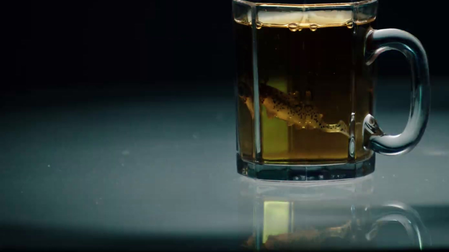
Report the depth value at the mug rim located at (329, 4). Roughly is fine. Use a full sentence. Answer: Measured from the camera, the mug rim located at (329, 4) is 0.83 m away.
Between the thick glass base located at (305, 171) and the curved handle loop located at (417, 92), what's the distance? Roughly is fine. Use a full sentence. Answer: A straight line from the thick glass base located at (305, 171) to the curved handle loop located at (417, 92) would be 0.07 m long.
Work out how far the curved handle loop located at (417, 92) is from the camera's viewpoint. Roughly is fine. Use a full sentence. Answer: The camera is separated from the curved handle loop located at (417, 92) by 0.85 m.
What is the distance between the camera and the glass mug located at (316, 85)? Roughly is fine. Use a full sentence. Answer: The glass mug located at (316, 85) sits 0.83 m from the camera.
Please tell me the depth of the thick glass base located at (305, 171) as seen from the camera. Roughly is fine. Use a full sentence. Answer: The distance between the lens and the thick glass base located at (305, 171) is 0.84 m.
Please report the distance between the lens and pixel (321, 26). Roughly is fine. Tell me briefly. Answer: Looking through the camera, pixel (321, 26) is about 0.83 m away.
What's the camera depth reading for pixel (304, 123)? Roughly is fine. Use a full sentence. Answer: Relative to the camera, pixel (304, 123) sits at a depth of 0.83 m.
